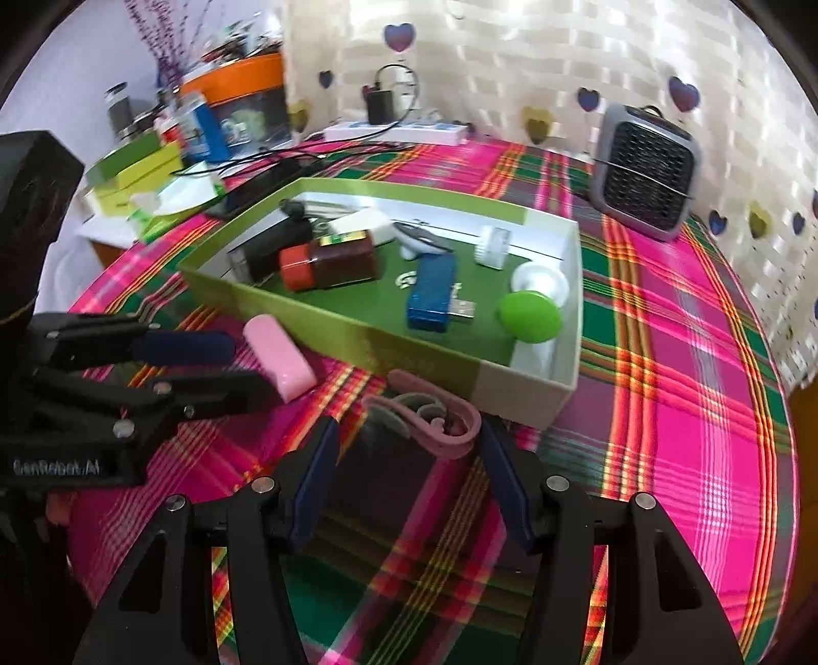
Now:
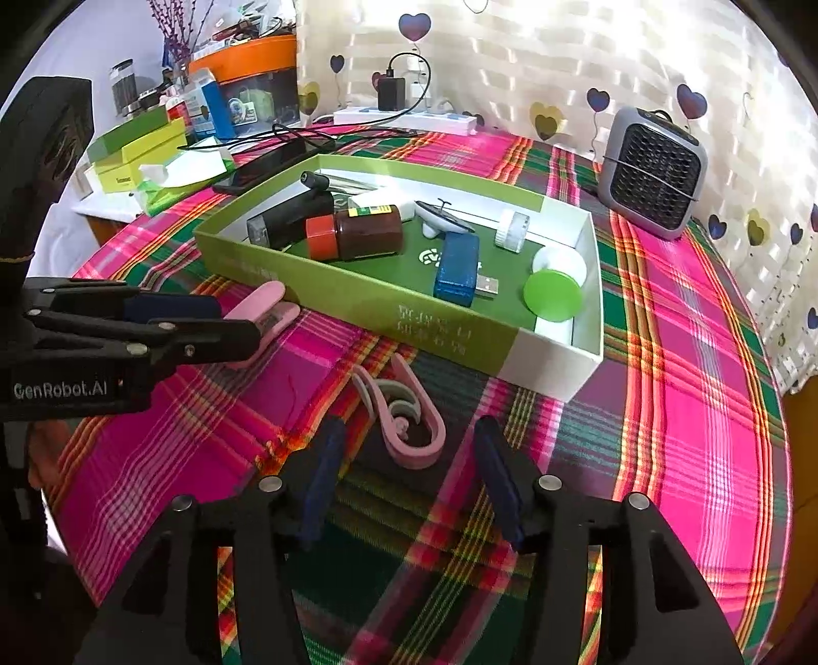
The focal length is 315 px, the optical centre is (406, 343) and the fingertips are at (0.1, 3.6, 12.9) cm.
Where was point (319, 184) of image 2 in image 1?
[297, 211]
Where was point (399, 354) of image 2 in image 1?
[371, 385]
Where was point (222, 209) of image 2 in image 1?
[211, 238]
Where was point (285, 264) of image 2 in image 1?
[260, 298]
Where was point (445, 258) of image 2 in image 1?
[419, 283]
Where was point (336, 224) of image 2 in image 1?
[309, 254]
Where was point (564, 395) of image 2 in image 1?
[540, 423]
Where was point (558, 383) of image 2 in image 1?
[532, 411]
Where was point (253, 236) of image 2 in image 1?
[234, 267]
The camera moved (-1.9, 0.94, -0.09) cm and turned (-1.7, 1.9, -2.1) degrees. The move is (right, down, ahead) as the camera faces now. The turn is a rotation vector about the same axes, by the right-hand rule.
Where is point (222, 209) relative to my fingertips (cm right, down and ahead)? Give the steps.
Same point in image 1: (211, 238)
Lens distortion: too large to triangulate
Estimated depth ~ 17.6 cm
Right of the camera ~ -12.7 cm
Down from the camera ~ -9.2 cm
Offset = (right, down, depth) - fingertips = (-12.7, -9.2, 17.6) - (0.1, 3.6, 12.9) = (-12.8, -12.8, 4.7) cm
Between the fingers? no
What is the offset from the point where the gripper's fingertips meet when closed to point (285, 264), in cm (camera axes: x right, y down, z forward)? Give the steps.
Same point in image 1: (260, 298)
Lens distortion: too large to triangulate
Estimated depth ~ 14.3 cm
Right of the camera ~ -6.0 cm
Down from the camera ~ -3.9 cm
Offset = (right, down, depth) - fingertips = (-6.0, -3.9, 14.3) - (0.1, 3.6, 12.9) = (-6.1, -7.5, 1.4) cm
Between the fingers? no
